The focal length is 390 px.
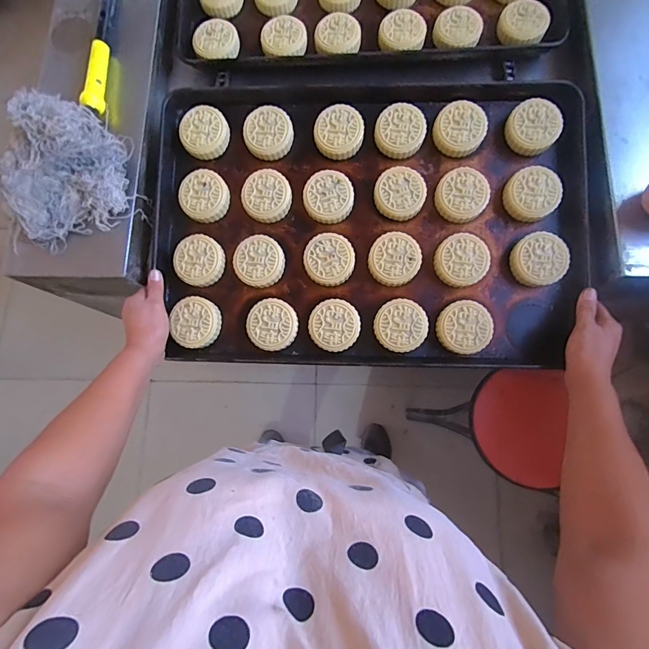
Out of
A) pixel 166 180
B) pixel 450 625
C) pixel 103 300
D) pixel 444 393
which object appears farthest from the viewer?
pixel 444 393

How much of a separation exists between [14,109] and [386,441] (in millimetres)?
1222

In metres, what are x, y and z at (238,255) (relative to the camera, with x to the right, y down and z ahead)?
(-0.121, -0.098, 0.546)

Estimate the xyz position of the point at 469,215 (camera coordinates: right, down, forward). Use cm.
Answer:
(20.1, -15.0, 53.6)

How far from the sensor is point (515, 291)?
21.38 inches

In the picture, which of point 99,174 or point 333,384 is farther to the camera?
point 333,384

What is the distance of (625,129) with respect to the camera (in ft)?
1.720

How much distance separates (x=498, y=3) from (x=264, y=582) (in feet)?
2.725

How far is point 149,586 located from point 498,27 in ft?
2.613

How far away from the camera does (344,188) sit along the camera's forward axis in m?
0.547

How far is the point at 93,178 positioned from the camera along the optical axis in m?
0.517

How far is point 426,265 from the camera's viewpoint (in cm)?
54.7

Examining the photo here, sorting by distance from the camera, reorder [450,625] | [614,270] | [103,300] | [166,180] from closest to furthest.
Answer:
1. [450,625]
2. [614,270]
3. [166,180]
4. [103,300]

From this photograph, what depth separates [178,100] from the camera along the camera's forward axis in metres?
0.573

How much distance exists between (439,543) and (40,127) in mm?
631

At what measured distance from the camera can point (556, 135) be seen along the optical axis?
0.534 m

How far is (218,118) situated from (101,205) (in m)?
0.207

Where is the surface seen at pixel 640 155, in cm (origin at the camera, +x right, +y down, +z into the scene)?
(41.5, -22.2, 50.9)

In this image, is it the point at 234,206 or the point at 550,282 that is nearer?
the point at 550,282

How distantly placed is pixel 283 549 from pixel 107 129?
0.613 metres

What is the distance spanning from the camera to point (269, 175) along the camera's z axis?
55.3 centimetres

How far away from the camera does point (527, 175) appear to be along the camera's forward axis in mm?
531

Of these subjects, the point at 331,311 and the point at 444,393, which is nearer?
the point at 331,311
